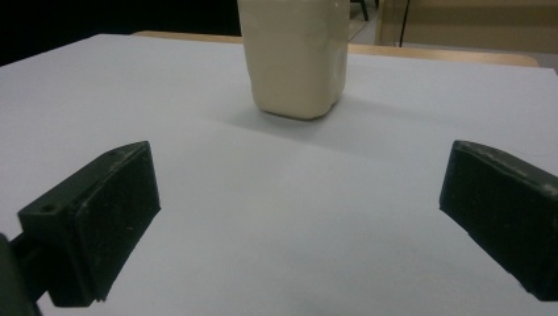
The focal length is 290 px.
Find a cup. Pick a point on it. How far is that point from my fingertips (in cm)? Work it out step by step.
Where the fingertips would meet: at (301, 174), depth ~ 11.2 cm
Cup: at (295, 55), depth ~ 23.7 cm
Ahead = object depth - fingertip depth = 23.7 - 11.2 = 12.5 cm
Right of the fingertips ~ 0.5 cm
Down from the fingertips ~ -9.1 cm
Total distance = sqrt(ahead**2 + right**2 + down**2) = sqrt(12.5**2 + 0.5**2 + (-9.1)**2) = 15.5 cm
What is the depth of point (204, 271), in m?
0.164
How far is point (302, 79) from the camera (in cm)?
24.8
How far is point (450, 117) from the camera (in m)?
0.259
